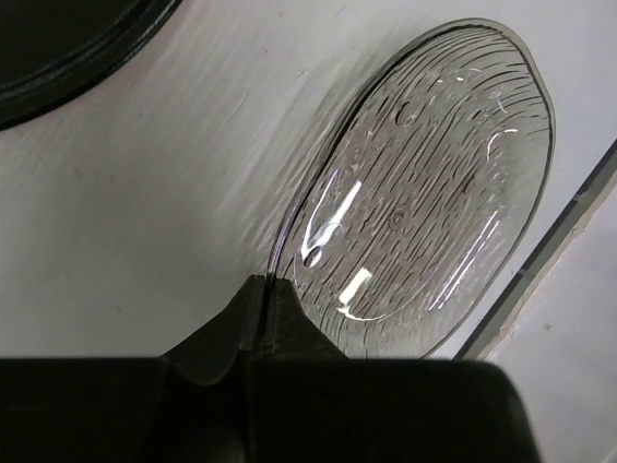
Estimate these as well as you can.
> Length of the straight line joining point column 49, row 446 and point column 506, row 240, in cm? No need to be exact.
About 25 centimeters
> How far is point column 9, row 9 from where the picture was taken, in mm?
About 79 millimeters
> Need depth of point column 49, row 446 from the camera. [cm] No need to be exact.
About 3 centimeters
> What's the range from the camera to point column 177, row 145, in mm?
About 129 millimeters
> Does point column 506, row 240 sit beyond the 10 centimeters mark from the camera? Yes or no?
Yes
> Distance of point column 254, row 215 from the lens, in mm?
About 153 millimeters
